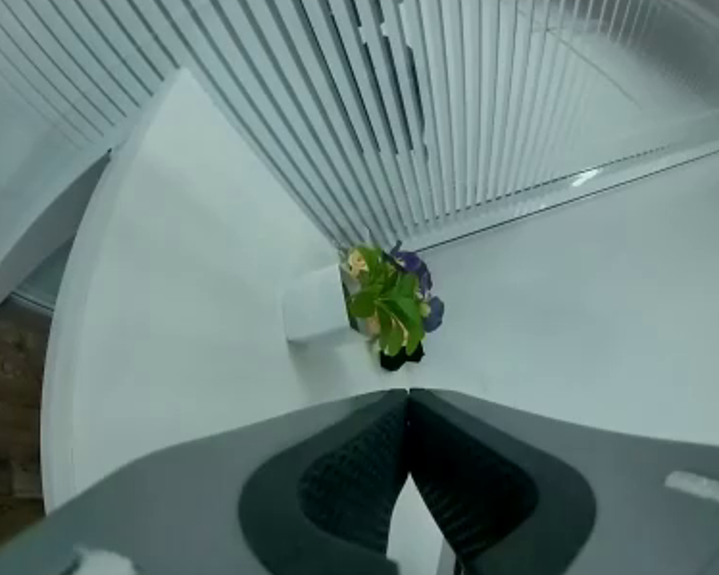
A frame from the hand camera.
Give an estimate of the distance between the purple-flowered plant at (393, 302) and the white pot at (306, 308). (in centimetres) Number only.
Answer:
8.1
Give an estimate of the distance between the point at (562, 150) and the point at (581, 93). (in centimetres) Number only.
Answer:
14.7
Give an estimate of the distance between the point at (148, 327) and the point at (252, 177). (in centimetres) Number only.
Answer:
21.1
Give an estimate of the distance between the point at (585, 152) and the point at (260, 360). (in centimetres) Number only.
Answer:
68.0
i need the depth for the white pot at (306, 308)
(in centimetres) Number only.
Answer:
27.4
